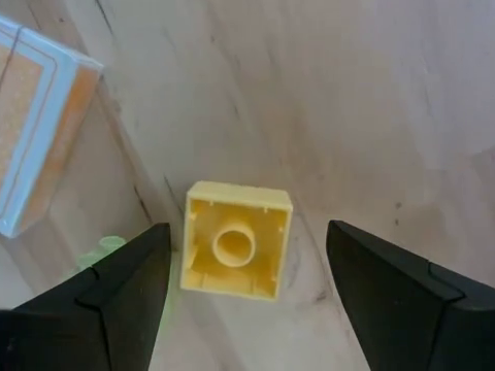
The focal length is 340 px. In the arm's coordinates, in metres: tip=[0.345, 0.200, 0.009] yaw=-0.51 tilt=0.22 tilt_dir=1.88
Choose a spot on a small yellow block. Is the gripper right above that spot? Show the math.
Small yellow block: pixel (236, 242)
Where the gripper would land: (256, 240)
Gap right in the image ≈ -0.006 m
Gap up in the image ≈ 0.000 m
Image right, in the arm's axes = (cos(yaw), sin(yaw)) = (cos(-0.51), sin(-0.51)) = (0.873, -0.488)
Image up, in the arm's axes = (-sin(yaw), cos(yaw)) = (0.488, 0.873)
Move = gap right × image right + gap up × image up = -0.006 × (0.873, -0.488) + 0.000 × (0.488, 0.873) = (-0.005, 0.003) m
Target = tip + move = (0.345, 0.200) + (-0.005, 0.003) = (0.340, 0.203) m
Distance to move = √((-0.005)² + 0.003²) = 0.006 m
Lined up (within 0.02 m)? 0.006 < 0.02, so yes
